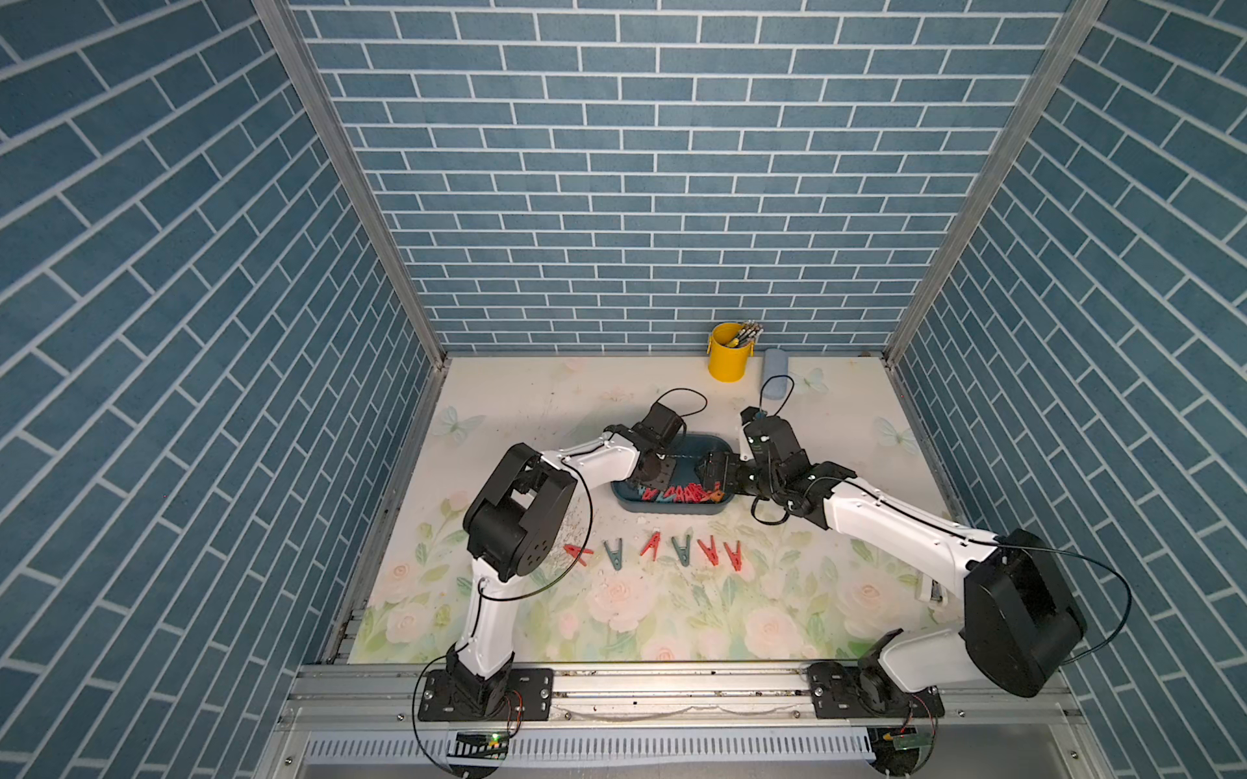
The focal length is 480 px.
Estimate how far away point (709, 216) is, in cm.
97.7
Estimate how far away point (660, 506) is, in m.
0.95
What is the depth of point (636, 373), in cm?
120.0
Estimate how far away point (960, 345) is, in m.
1.01
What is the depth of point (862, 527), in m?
0.57
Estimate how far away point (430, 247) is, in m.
1.03
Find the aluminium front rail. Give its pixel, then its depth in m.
(315, 698), 0.761 m
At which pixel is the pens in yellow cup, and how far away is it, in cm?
(747, 335), 105.4 cm
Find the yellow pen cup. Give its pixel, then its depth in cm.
(728, 361), 114.8 cm
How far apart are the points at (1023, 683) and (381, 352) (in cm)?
113.3
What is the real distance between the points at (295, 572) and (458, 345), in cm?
64.6
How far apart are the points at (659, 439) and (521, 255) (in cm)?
54.1
